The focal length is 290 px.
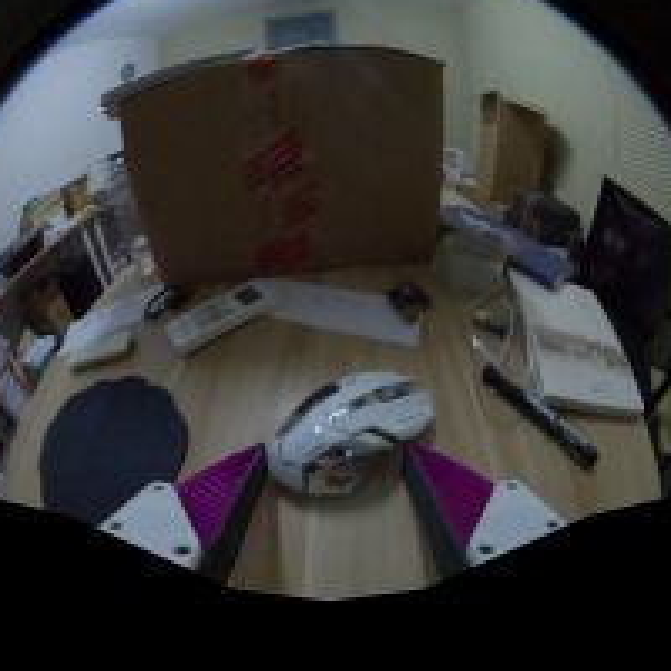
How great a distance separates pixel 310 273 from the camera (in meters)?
0.40

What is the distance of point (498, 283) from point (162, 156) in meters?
0.46

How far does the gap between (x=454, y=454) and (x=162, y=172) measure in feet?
1.41

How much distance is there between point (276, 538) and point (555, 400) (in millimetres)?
254

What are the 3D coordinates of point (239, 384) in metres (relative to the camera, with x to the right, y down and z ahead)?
(-0.088, 0.045, 0.258)

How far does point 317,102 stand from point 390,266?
248mm

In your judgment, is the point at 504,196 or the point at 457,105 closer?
the point at 504,196

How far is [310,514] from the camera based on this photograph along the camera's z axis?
0.556ft

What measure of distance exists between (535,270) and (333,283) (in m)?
0.29

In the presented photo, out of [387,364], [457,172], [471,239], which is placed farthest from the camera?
[457,172]

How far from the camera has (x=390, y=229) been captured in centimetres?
37.4

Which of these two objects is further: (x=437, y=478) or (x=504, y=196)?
(x=504, y=196)

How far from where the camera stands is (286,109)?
251 millimetres

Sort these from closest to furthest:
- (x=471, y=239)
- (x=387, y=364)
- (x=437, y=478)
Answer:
(x=437, y=478) < (x=387, y=364) < (x=471, y=239)

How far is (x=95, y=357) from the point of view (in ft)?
0.90

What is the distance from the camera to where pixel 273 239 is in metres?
0.36

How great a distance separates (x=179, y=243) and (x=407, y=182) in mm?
311

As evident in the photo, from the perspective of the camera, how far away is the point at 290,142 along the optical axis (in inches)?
11.00

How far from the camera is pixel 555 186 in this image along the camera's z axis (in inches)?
54.73

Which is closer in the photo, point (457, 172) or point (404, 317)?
point (404, 317)

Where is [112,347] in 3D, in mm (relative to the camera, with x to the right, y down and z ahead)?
(-276, 15, 286)

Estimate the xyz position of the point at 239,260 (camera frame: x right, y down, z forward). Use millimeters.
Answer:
(-130, -103, 376)

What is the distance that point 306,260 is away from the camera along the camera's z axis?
389mm
